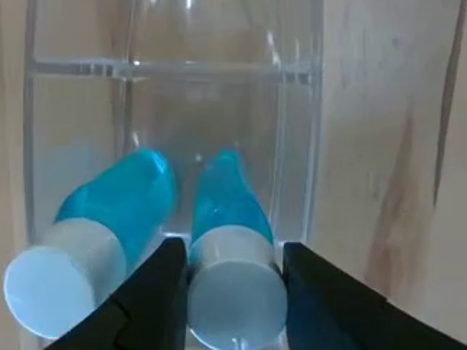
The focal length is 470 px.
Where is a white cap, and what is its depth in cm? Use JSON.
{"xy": [65, 274], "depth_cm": 8.8}
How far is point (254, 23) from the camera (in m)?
0.165
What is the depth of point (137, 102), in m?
0.177
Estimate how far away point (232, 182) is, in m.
0.143
